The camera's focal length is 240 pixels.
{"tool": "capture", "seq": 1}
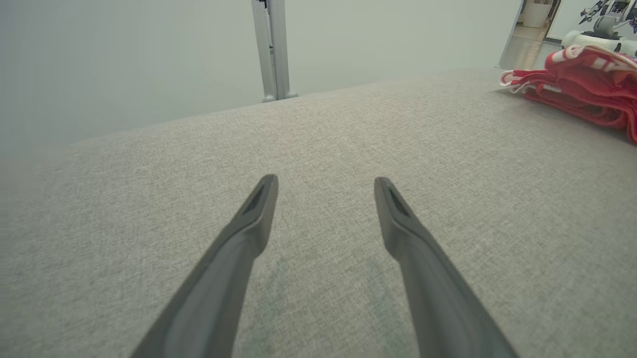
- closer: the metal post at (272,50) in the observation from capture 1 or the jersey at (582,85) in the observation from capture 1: jersey
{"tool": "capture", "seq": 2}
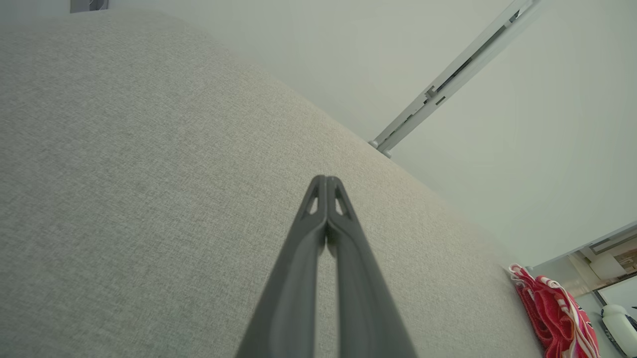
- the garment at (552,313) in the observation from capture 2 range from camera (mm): 391
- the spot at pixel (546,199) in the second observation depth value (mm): 938
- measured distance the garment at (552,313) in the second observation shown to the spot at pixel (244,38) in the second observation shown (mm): 979
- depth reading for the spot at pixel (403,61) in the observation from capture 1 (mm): 849
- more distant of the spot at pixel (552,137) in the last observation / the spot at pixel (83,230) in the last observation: spot at pixel (552,137) in the last observation
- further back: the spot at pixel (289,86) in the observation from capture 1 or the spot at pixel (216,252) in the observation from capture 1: spot at pixel (289,86) in the observation from capture 1
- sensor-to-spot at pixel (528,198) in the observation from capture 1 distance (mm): 167
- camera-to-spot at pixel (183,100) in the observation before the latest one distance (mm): 599
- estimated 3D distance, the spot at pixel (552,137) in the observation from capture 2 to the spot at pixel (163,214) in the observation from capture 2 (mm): 1108
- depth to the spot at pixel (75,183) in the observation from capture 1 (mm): 176
